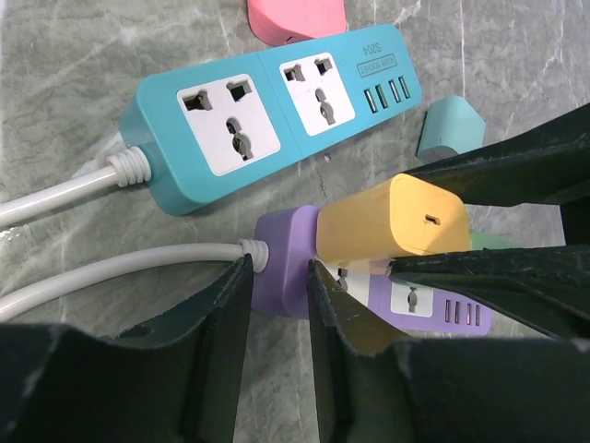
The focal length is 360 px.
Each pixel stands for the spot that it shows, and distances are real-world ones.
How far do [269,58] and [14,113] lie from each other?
0.10 m

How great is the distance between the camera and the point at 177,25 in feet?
0.54

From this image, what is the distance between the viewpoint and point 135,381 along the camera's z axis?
48mm

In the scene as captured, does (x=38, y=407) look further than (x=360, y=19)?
No

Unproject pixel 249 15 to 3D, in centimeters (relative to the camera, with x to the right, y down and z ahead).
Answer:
(-2.2, -10.4, 17.9)

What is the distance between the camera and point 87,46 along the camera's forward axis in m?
0.14

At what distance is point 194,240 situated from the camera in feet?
0.52

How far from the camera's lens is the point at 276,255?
0.492ft

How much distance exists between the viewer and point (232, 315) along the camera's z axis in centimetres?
9.9

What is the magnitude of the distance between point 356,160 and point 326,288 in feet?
0.42

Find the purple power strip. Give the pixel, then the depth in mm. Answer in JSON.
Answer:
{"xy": [433, 309], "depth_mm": 196}

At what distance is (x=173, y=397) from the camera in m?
0.06

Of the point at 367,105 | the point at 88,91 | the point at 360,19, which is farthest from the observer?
the point at 360,19

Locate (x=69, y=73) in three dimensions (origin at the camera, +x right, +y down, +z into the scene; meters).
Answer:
(-0.086, -0.058, 0.137)

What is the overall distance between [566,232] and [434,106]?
0.444ft

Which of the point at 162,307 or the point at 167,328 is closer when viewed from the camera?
the point at 167,328

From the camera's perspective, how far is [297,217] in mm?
148

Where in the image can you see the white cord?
(121,268)

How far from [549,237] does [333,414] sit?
390mm
